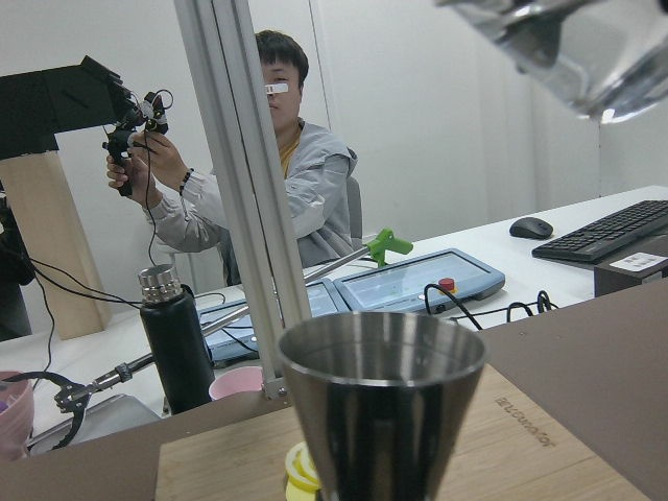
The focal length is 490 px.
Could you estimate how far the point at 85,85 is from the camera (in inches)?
37.37

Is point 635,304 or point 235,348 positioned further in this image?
point 235,348

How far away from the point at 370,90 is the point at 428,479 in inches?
95.46

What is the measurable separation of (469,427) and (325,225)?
0.897m

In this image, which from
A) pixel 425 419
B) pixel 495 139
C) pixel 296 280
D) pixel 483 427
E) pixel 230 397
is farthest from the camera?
pixel 495 139

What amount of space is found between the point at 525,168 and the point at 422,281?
1686mm

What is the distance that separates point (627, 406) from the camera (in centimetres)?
42.4

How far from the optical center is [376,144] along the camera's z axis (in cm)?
249.5

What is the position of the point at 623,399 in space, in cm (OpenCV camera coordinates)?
(25.9, 13.1, 43.4)

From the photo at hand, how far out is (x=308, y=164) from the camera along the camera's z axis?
1251 millimetres

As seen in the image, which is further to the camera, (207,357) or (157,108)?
(157,108)

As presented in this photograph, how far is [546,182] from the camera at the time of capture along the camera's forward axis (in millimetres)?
2347

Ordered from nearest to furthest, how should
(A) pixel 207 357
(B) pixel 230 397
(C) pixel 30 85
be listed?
(B) pixel 230 397 < (A) pixel 207 357 < (C) pixel 30 85

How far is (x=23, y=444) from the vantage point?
65.7cm

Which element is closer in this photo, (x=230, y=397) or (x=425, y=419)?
(x=425, y=419)

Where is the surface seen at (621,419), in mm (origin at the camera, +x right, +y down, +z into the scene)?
(244, 141, 411)

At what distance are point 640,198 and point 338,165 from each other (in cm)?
84.5

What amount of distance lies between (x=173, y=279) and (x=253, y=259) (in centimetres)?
21.4

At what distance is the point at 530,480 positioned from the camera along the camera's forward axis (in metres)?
0.346

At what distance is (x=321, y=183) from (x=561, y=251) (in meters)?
0.579

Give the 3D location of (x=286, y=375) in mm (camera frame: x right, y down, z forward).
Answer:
(-17, 42, 168)

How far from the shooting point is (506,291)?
2.999ft

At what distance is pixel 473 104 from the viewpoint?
258.2 cm
